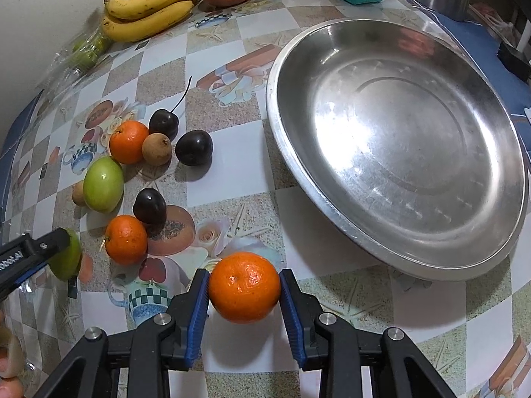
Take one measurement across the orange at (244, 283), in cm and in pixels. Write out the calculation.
Real span: about 3.5 cm
Opposite edges: (244, 251), (244, 323)
Apparent span = 323 - 251 = 72 px
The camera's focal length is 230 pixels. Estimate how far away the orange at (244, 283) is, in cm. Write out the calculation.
Distance = focal length * real span / apparent span = 230 * 3.5 / 72 = 11.2 cm
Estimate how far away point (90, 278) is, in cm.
18.5
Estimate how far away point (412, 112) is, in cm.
14.3
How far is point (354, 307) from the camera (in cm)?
12.7
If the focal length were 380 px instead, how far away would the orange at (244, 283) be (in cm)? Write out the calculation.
Distance = focal length * real span / apparent span = 380 * 3.5 / 72 = 18.5 cm
